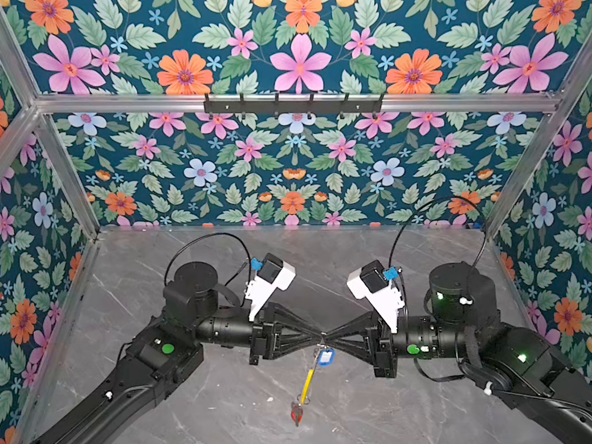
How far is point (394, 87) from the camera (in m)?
0.935
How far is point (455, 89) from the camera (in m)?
0.945
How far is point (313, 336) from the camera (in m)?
0.602
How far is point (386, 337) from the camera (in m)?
0.532
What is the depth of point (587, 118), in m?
0.899
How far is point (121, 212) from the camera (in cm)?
122.7
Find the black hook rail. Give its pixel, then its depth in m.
(345, 105), 0.933 m
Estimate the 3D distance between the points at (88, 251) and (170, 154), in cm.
40.9
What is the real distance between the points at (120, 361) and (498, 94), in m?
0.968
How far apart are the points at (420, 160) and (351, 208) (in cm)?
23.0
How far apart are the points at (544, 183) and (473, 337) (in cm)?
76.8
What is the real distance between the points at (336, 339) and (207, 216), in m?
0.732
